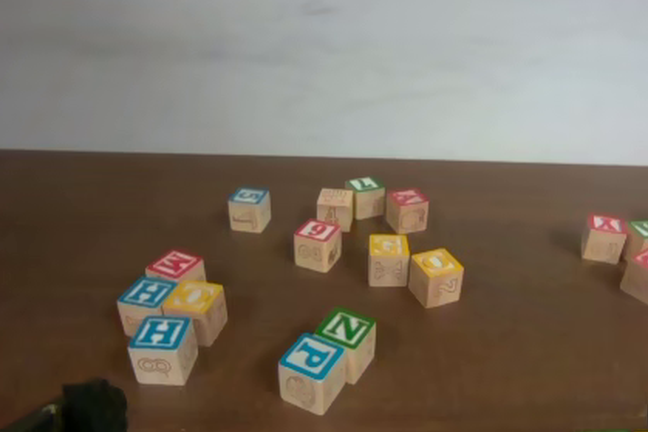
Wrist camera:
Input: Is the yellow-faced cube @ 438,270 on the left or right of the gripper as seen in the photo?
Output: Right.
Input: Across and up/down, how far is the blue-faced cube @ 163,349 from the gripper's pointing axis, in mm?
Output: 122 millimetres to the left, 123 millimetres down.
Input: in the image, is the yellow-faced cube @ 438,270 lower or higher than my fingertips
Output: Higher.
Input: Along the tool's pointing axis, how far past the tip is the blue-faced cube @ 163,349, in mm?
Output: 162 millimetres.
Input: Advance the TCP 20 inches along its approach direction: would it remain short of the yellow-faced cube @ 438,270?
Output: No.
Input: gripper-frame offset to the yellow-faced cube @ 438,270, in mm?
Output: 51 millimetres to the right, 124 millimetres down, 253 millimetres forward.
